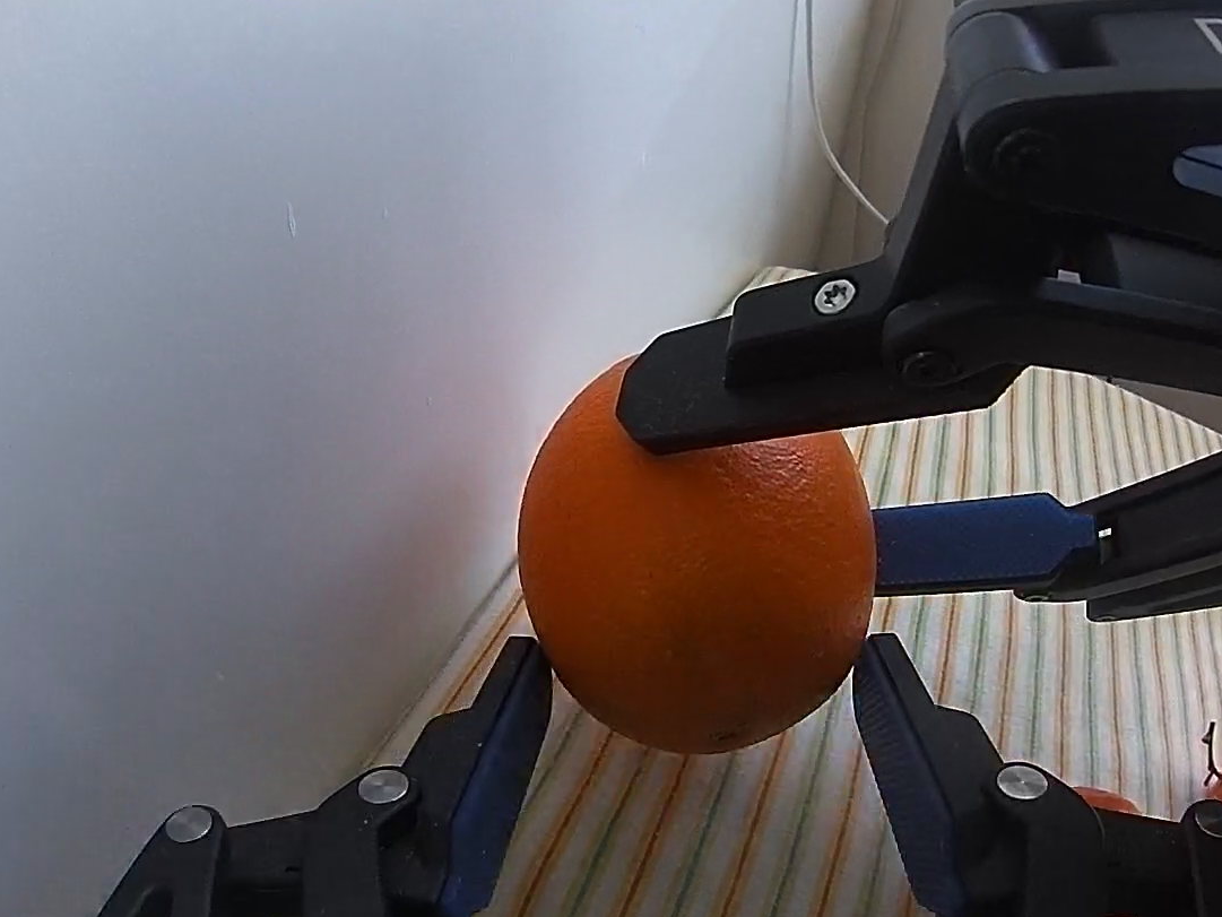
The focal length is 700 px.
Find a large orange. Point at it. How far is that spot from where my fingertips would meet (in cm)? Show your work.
Where the fingertips would meet: pixel (702, 650), depth ≈ 13.1 cm
Large orange: pixel (701, 594), depth ≈ 9.9 cm
Forward = object depth - fingertip depth = 9.9 - 13.1 = -3.2 cm
Right of the fingertips ≈ 0.0 cm
Down from the fingertips ≈ -1.7 cm
Straight-line distance = sqrt(forward^2 + right^2 + down^2) = sqrt((-3.2)^2 + 0.0^2 + (-1.7)^2) = 3.6 cm
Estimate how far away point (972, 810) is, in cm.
7.0
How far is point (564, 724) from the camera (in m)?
0.139
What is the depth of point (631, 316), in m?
0.196
